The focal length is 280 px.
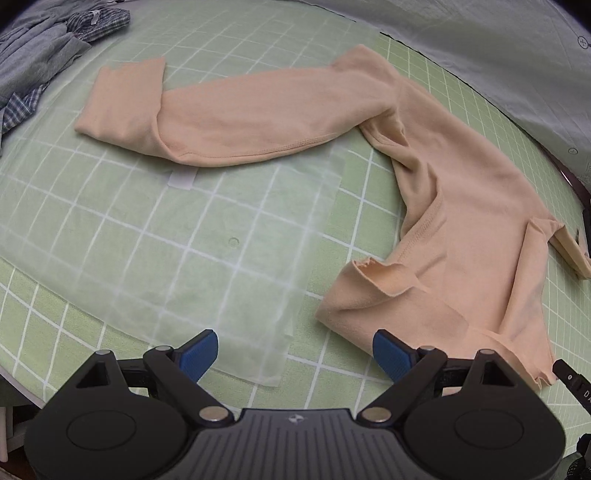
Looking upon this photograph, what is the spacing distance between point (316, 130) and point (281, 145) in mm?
34

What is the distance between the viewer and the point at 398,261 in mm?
205

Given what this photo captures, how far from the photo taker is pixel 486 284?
0.785 ft

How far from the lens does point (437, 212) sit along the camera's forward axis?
0.699 ft

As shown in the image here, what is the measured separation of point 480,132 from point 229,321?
449mm

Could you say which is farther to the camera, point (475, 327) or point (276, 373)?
point (475, 327)

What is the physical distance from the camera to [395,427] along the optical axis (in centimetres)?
5.8

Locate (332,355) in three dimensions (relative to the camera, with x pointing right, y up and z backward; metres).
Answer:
(0.027, -0.062, -0.190)

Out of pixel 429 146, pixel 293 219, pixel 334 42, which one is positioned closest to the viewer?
pixel 293 219

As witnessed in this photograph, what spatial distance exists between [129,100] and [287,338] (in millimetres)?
266

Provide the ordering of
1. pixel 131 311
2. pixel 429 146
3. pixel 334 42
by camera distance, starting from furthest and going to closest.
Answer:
pixel 334 42
pixel 429 146
pixel 131 311

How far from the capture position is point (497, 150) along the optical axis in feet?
0.871

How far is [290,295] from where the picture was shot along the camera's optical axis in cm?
19.3

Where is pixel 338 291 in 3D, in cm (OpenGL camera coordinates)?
(2.6, -1.4, -16.6)

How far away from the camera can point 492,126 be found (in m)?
0.353

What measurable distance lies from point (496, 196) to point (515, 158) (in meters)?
0.189

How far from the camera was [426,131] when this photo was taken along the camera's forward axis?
25.1 cm

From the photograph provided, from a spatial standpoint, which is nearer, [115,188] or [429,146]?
[115,188]

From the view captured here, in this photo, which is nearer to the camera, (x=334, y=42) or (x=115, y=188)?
(x=115, y=188)

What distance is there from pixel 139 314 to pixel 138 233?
0.193ft

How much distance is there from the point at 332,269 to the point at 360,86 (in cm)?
19.9

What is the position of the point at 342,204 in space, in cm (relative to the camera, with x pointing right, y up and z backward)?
(3.9, 5.3, -22.2)

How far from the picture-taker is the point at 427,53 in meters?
0.360
